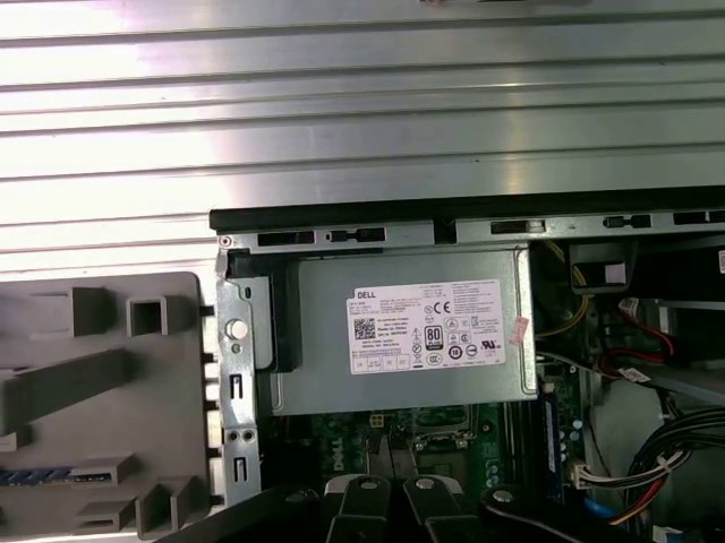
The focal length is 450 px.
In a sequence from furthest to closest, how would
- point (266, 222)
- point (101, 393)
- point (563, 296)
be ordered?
point (563, 296) > point (101, 393) > point (266, 222)

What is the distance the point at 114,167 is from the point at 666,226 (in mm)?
403

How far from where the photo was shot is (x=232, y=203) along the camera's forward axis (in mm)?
382

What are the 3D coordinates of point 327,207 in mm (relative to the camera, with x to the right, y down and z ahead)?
(-17, -33, 214)

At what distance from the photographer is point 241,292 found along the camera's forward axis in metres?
0.21

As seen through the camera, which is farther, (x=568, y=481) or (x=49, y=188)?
(x=49, y=188)

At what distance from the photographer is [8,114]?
38.1cm

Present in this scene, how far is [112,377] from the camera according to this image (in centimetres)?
35.3

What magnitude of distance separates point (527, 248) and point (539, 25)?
27.8 cm

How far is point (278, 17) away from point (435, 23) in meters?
0.14

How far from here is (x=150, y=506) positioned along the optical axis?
1.103 ft

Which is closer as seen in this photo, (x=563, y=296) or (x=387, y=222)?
(x=387, y=222)

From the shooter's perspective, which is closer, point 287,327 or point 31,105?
point 287,327

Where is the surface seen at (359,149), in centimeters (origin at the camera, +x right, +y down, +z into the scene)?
(-0.3, -11.0, 38.6)

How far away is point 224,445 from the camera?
0.20 m

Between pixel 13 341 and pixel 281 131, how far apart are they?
28.4 centimetres

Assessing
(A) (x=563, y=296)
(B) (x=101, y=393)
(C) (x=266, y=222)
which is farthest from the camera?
(A) (x=563, y=296)

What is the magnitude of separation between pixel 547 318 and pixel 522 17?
0.27 m

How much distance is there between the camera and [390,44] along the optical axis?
39.0 centimetres

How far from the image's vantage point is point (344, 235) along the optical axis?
8.38 inches

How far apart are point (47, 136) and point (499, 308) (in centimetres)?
39.9

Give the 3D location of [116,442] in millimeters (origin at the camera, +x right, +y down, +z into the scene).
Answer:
(-204, 137, 367)

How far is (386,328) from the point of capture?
223 millimetres
